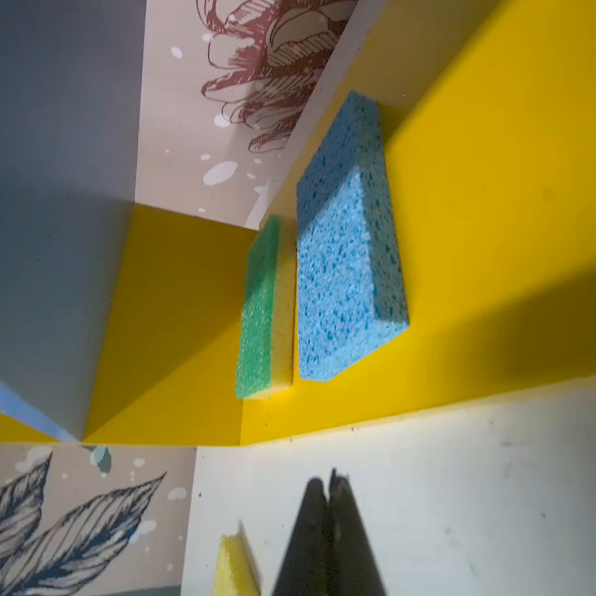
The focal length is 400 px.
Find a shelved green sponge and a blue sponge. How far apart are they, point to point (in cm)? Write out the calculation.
Shelved green sponge: at (264, 375), depth ~ 25.2 cm
Blue sponge: at (350, 284), depth ~ 16.9 cm
Offset in the image plane ~ 7.6 cm
Depth offset = 25.2 - 16.9 = 8.3 cm
Distance = sqrt(offset in the image plane**2 + depth offset**2) = sqrt(7.6**2 + 8.3**2) = 11.3 cm
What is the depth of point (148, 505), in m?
0.616
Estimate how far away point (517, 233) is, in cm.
11.3
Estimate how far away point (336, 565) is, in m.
0.067
